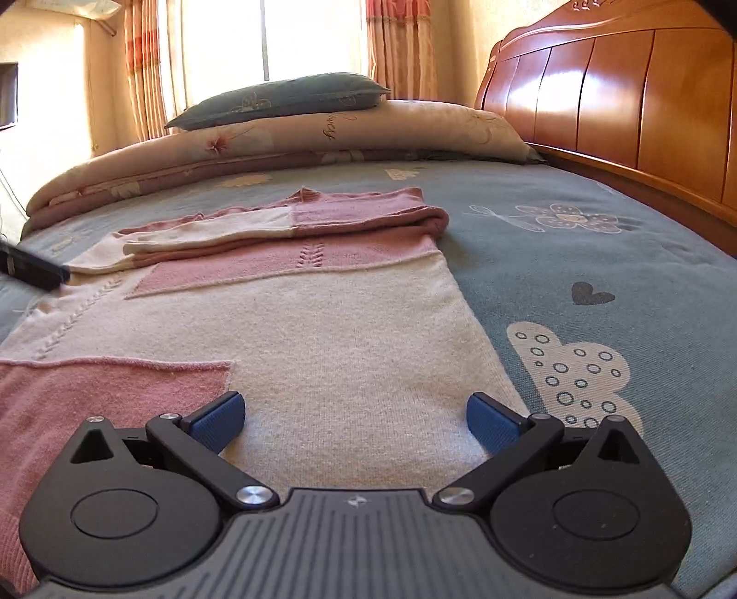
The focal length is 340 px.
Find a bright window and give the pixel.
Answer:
(313, 36)

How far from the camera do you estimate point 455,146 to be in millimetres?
853

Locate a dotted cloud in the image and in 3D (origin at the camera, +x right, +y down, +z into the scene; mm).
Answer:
[575,369], at (118, 28, 158)

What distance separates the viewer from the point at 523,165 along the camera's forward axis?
0.82 meters

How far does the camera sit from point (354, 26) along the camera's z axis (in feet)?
5.88

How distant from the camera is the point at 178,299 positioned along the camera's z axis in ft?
0.80

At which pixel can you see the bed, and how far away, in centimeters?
(599, 239), 31.3 centimeters

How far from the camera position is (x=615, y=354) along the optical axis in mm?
161

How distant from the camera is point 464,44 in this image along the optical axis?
170.1 cm

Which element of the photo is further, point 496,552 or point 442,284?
point 442,284

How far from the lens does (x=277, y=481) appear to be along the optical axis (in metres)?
0.12

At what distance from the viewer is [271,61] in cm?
197.1

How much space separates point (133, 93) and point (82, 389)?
9.379 feet

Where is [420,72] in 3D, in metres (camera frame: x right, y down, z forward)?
(0.427, -1.654, 1.861)

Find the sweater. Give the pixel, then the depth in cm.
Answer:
(322, 322), 20.3 cm

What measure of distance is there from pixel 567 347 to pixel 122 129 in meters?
3.13

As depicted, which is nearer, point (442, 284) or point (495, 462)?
point (495, 462)

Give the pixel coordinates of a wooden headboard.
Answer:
(622, 92)

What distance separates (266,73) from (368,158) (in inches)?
74.70

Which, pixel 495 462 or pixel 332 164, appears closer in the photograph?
pixel 495 462

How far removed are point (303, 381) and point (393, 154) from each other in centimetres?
88.9

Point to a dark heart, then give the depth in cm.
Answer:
(587, 294), 21.6 cm

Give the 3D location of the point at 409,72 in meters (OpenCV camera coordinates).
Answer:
(0.353, -1.660, 1.877)
